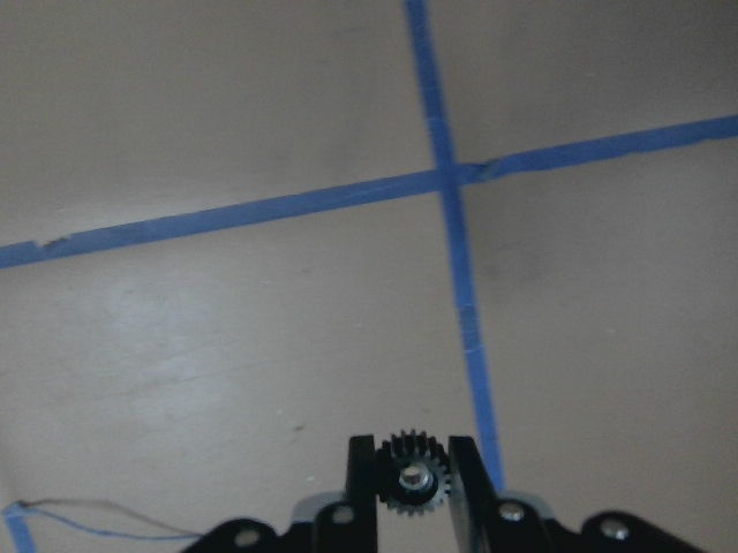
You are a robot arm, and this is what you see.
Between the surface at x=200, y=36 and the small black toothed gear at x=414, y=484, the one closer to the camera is the small black toothed gear at x=414, y=484.
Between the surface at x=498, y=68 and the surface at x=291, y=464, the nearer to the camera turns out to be the surface at x=498, y=68.
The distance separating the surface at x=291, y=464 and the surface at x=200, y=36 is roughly 21 centimeters.
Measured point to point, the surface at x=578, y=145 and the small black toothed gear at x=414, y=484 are 18 centimeters apart.
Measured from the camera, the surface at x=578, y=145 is 25 centimeters away.
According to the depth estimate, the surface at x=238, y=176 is 24 centimeters from the camera.
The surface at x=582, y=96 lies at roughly 24 centimeters from the camera.
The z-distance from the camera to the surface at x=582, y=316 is 27 centimeters.
